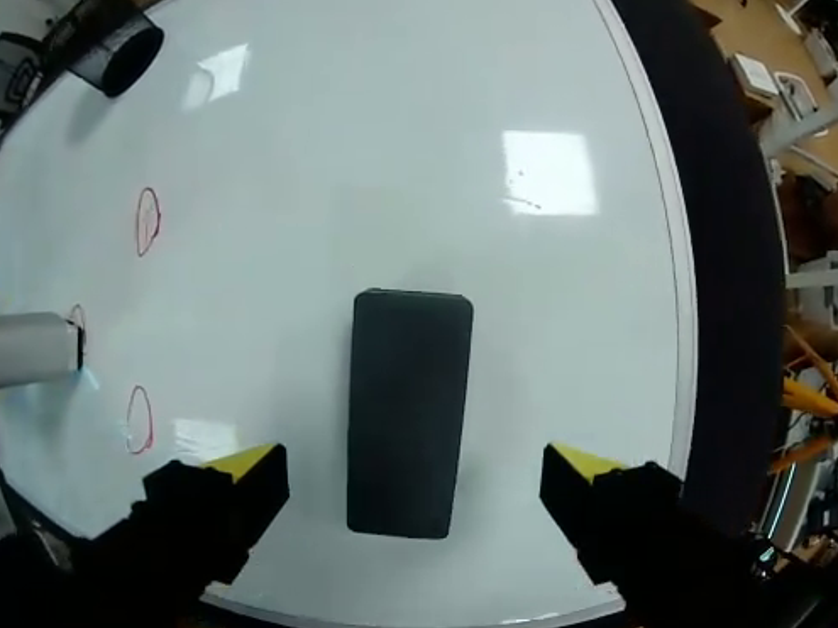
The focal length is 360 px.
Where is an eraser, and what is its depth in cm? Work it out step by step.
Pixel: (412, 408)
Edges: (350, 409), (463, 418)
Apparent span = sqrt((463 - 350)**2 + (418 - 409)**2) = 113 px
Actual span ~ 4.5 cm
Distance = focal length * actual span / apparent span = 360 * 4.5 / 113 = 14.3 cm
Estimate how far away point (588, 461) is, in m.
0.083
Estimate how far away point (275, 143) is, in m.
0.181
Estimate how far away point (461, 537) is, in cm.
17.8
